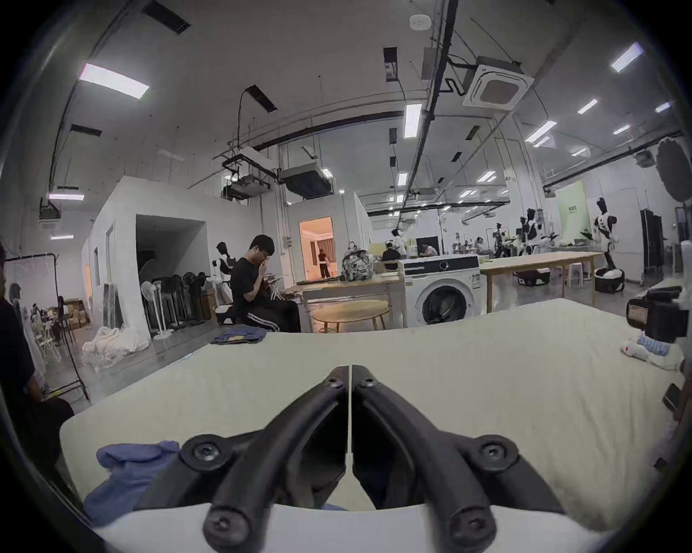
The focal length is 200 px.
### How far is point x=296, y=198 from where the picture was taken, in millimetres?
6771 millimetres

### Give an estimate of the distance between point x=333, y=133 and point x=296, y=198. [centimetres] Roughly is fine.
260 centimetres

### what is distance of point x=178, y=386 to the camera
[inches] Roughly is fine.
19 inches

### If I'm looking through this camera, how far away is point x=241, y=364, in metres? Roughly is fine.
0.67 metres

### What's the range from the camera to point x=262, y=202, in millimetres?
6047 millimetres

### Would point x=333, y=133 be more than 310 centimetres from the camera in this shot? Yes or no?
Yes

